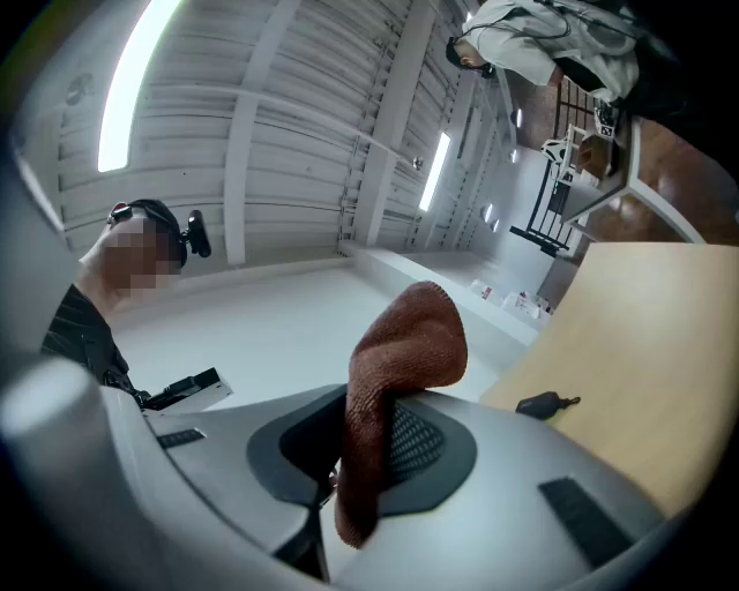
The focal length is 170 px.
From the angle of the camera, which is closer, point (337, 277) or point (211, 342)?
point (211, 342)

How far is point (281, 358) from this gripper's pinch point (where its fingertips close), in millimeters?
911

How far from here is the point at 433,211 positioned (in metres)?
3.369

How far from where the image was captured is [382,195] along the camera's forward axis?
1.988 meters

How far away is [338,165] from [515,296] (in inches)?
102.51

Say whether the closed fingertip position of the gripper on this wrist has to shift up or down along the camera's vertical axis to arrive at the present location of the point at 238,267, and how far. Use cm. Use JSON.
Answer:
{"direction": "up", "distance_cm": 25.8}

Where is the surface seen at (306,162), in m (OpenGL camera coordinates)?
(-0.646, 1.313, -1.457)

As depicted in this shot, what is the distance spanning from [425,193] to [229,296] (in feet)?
8.450

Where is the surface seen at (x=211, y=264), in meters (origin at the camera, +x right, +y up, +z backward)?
(-1.316, 0.226, -1.138)

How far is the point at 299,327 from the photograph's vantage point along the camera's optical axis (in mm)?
1059

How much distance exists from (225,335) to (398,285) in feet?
4.863

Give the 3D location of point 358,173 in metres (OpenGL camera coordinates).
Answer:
(-0.153, 1.496, -1.945)

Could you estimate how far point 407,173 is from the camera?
8.227ft

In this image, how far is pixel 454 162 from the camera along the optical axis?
2981 millimetres

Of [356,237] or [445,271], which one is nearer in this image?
[356,237]

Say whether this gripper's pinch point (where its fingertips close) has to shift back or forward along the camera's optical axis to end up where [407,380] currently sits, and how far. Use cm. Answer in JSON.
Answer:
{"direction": "back", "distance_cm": 2.3}

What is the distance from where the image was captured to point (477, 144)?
3320 millimetres

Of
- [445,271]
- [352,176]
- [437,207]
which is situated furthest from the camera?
[437,207]

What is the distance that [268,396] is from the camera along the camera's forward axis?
0.641 m

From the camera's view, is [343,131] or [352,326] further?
[343,131]

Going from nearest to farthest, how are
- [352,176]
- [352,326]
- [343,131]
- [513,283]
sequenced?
[352,326]
[343,131]
[352,176]
[513,283]

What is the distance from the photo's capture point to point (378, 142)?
4.692 ft

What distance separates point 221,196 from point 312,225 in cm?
99.9

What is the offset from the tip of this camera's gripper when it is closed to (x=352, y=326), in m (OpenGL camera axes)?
(-0.120, -0.188, -1.106)

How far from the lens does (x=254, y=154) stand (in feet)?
3.593

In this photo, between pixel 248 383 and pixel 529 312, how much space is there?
2400 mm

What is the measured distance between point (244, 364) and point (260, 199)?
1.434 metres
